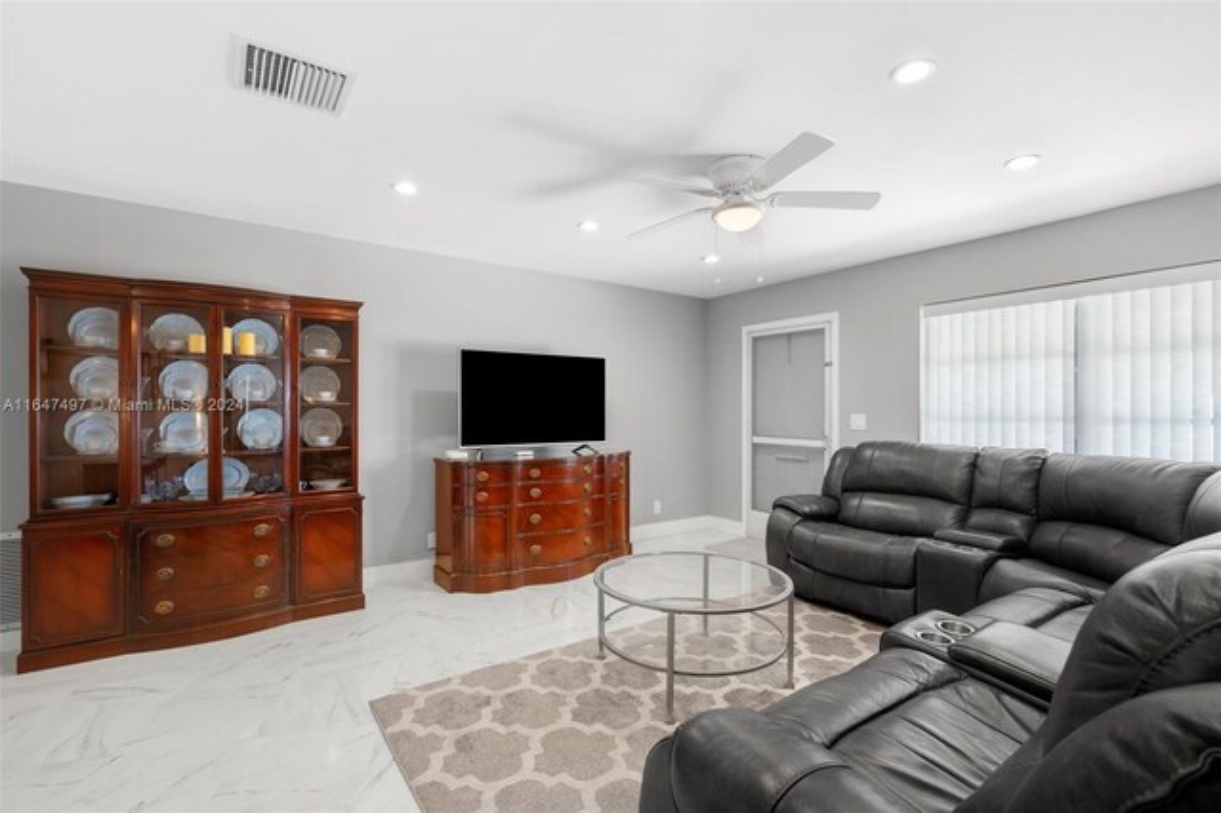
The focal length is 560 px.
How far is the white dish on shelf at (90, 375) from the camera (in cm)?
301.4
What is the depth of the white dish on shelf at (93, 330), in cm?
299.0
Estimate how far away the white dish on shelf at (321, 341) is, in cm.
365.4
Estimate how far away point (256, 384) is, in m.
3.428
